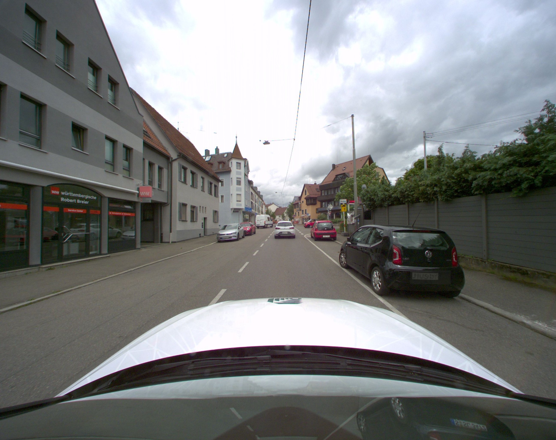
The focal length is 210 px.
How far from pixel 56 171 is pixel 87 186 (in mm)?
1278

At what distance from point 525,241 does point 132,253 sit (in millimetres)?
14989

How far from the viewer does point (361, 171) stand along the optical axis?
72.4ft

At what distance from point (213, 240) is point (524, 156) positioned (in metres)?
17.9

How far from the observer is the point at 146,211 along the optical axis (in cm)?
1643

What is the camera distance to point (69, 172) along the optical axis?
321 inches

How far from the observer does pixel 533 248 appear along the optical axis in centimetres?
474

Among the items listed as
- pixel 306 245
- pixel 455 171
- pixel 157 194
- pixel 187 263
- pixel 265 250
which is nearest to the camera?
pixel 455 171

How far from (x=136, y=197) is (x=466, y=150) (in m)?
15.2

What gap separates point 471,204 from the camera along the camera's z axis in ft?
20.6

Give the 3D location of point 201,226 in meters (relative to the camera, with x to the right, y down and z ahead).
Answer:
(-8.12, 0.75, 20.88)

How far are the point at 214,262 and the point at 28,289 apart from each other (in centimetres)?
465

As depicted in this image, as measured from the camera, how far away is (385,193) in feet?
35.8

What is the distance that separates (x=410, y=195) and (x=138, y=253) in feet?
44.0

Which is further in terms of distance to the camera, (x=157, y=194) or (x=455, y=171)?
(x=157, y=194)

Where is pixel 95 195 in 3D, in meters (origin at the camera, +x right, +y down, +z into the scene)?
(-8.69, -1.09, 9.69)

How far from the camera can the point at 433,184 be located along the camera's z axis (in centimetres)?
760

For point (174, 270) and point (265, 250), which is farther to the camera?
point (265, 250)

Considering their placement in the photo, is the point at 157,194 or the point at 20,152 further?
the point at 157,194

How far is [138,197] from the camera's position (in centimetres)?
1196

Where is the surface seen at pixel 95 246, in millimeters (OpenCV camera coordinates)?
(-8835, 1312, 9878)

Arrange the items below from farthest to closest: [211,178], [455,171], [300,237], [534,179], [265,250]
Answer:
[211,178]
[300,237]
[265,250]
[455,171]
[534,179]

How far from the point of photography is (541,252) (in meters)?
4.61
